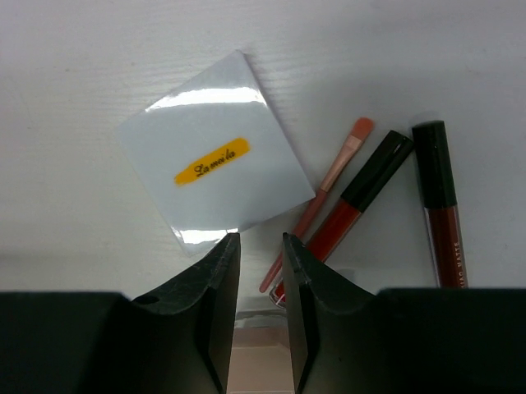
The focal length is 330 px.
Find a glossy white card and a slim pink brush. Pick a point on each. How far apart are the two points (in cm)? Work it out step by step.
Glossy white card: pixel (219, 108), depth: about 15.1 cm
Slim pink brush: pixel (364, 125), depth: about 14.9 cm
Offset across the image: about 6.7 cm
Depth offset = 15.1 - 14.9 = 0.2 cm
Straight-line distance = sqrt(offset across the image^2 + depth offset^2) = sqrt(6.7^2 + 0.2^2) = 6.7 cm
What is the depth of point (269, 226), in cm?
17.0
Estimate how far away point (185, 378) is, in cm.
6.2
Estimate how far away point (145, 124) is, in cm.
16.0
